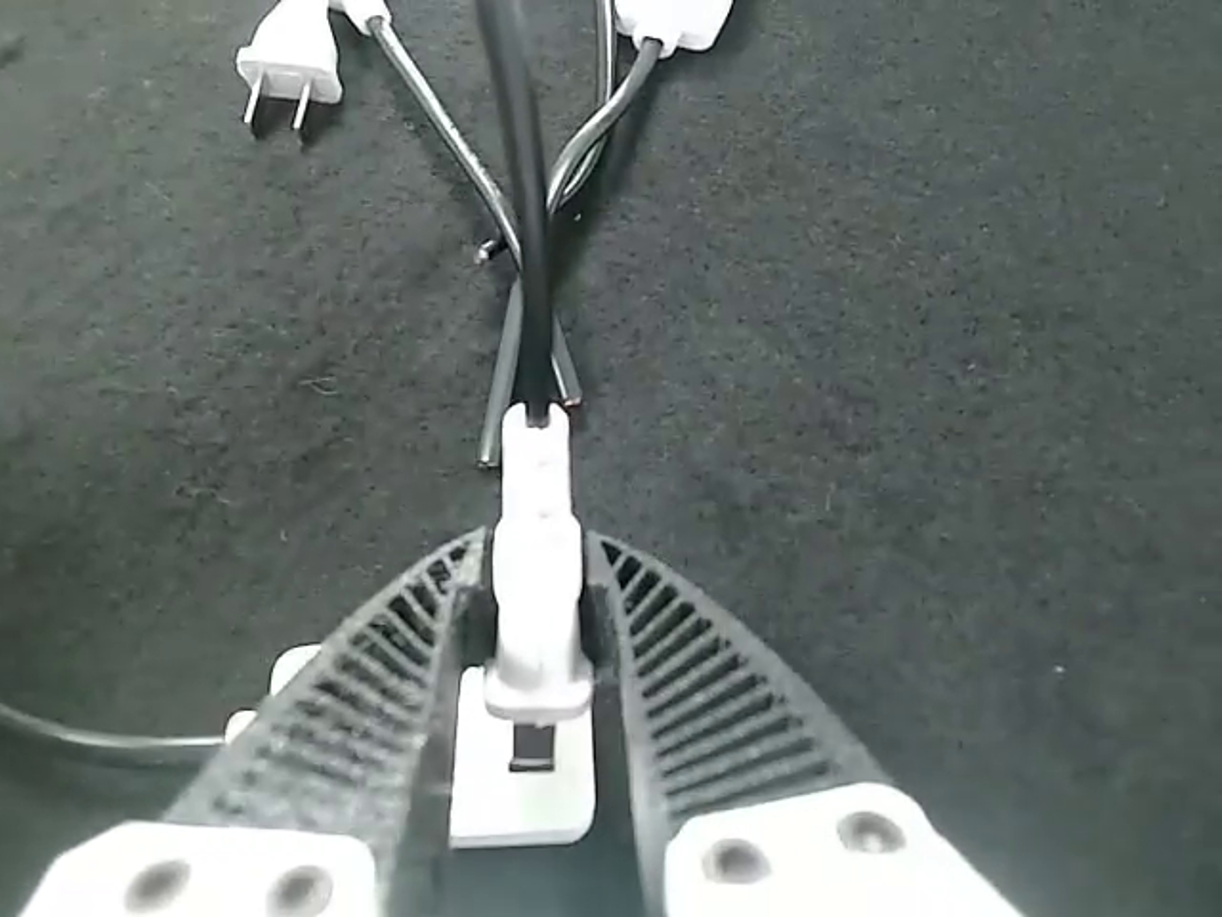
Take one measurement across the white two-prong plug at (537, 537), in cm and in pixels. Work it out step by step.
Real size ≈ 4.2 cm
Edges: (537, 426), (537, 725)
Apparent size = 725 - 426 = 299 px
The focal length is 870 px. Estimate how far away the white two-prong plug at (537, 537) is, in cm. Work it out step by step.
Depth = focal length × real size / apparent size = 870 × 4.2 / 299 = 12.2 cm
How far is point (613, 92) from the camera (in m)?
0.226
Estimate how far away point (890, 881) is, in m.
0.073
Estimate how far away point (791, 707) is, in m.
0.093
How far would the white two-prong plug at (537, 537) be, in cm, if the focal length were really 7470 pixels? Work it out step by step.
Depth = focal length × real size / apparent size = 7470 × 4.2 / 299 = 104.9 cm
